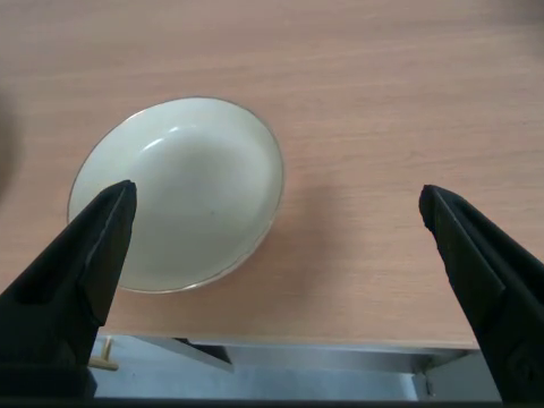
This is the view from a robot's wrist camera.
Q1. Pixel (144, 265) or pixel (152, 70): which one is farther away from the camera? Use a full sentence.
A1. Comparing pixel (152, 70) and pixel (144, 265), the more distant object is pixel (152, 70).

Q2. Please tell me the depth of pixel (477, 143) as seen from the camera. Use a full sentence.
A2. Looking through the camera, pixel (477, 143) is about 10.0 inches away.

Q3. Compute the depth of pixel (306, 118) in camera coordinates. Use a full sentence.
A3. The camera sees pixel (306, 118) at a depth of 11.1 inches.

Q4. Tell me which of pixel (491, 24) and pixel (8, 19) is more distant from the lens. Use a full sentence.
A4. When pixel (491, 24) and pixel (8, 19) are compared by camera distance, the farther is pixel (8, 19).

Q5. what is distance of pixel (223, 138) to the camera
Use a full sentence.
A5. The range from the camera to pixel (223, 138) is 10.5 inches.

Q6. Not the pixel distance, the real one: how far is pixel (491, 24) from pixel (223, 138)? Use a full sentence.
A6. The direct distance between pixel (491, 24) and pixel (223, 138) works out to 9.8 inches.

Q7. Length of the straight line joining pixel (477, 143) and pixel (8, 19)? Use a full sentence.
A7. Between pixel (477, 143) and pixel (8, 19), the distance is 20.2 inches.

